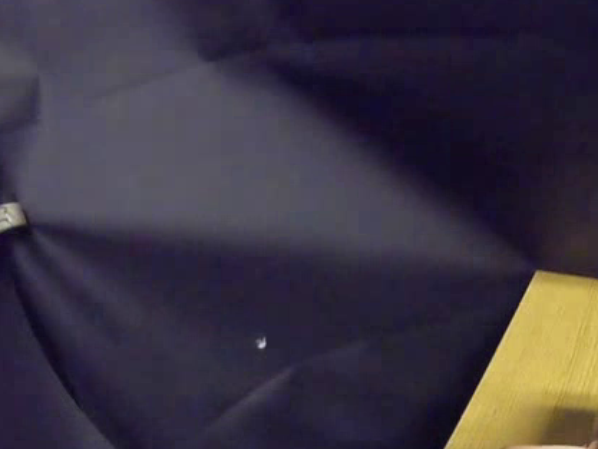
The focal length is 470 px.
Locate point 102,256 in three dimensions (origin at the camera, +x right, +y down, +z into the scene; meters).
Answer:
(-0.151, 0.020, 0.323)

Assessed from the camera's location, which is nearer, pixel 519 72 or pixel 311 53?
pixel 519 72

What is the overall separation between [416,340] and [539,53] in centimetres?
31.9

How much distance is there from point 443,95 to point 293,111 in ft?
0.368

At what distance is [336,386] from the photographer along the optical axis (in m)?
0.423

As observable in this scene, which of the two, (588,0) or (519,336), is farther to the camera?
(519,336)

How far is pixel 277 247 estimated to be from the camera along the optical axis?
368 millimetres

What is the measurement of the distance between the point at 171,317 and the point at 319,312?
0.131 m

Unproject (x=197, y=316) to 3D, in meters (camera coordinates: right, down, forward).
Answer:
(-0.086, 0.078, 0.361)

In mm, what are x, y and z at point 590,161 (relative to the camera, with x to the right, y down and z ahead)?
(202, -58, 278)

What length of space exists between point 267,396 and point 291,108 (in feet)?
0.917

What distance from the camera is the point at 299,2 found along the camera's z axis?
11.93 inches

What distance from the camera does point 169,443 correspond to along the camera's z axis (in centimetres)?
35.4

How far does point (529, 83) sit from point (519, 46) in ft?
0.102

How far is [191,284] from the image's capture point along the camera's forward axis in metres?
0.354

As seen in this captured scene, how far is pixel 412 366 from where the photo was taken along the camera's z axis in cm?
43.4

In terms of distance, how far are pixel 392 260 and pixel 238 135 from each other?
17.7cm

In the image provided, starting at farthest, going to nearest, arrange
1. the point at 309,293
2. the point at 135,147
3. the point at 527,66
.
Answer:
the point at 309,293 > the point at 135,147 > the point at 527,66

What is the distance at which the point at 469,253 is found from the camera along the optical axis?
397 millimetres

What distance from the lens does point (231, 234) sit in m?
0.355

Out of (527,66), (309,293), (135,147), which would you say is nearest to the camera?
(527,66)

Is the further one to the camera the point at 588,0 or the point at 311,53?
the point at 311,53

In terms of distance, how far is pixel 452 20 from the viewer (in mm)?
260
